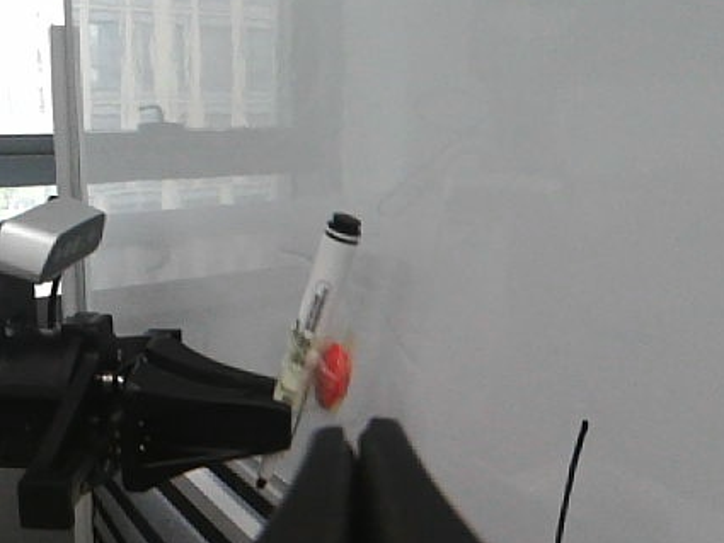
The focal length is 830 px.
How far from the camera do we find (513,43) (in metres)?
0.32

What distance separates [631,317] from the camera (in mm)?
289

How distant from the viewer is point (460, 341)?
14.35 inches

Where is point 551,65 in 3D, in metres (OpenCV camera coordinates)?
(0.069, -0.075, 0.305)

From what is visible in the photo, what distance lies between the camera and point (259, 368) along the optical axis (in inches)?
20.71

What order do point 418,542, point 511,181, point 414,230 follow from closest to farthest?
point 418,542
point 511,181
point 414,230

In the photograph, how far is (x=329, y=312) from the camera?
14.01 inches

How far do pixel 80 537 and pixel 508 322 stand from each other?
0.72 m

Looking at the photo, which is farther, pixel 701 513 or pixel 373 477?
pixel 701 513

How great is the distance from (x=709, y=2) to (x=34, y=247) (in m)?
0.27

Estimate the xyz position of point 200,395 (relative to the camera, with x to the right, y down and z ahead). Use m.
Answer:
(-0.071, 0.055, 0.369)

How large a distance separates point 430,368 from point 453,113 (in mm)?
117

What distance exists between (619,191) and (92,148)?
58.9cm

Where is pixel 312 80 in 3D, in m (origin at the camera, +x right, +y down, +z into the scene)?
(-0.026, -0.102, 0.445)

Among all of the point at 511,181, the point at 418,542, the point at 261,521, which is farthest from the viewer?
the point at 261,521

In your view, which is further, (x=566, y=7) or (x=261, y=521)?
(x=261, y=521)

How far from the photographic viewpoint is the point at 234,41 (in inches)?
20.35

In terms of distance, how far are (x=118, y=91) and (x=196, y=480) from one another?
1.063 feet

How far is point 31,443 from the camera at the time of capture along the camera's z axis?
367 mm

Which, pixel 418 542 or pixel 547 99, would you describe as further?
pixel 547 99

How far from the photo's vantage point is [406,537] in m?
0.08

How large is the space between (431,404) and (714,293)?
0.515 ft

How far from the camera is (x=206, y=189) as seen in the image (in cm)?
57.0
